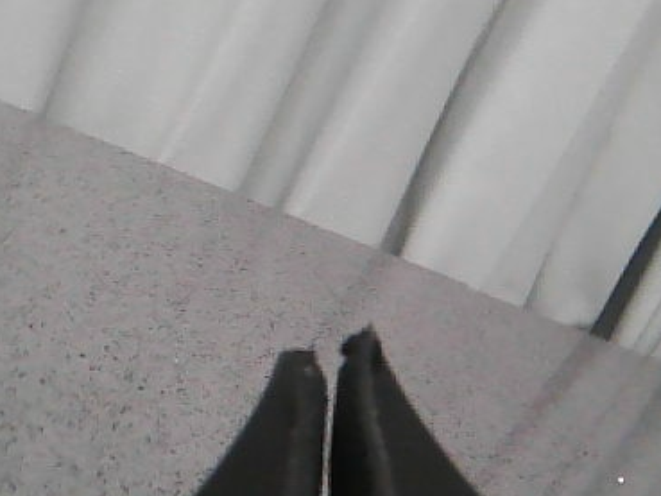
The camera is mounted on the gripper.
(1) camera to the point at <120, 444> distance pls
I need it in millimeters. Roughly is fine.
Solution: 386 mm.
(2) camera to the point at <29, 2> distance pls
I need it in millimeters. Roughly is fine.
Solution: 585 mm.
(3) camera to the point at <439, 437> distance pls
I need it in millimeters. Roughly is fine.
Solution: 522 mm.
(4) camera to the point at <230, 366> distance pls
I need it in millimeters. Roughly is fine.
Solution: 478 mm.
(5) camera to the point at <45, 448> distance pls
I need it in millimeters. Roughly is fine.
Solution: 363 mm.
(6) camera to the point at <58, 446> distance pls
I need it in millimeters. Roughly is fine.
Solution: 367 mm.
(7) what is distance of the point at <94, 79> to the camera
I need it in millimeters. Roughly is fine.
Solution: 645 mm.
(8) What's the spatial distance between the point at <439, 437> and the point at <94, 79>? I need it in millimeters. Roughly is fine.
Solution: 354 mm.
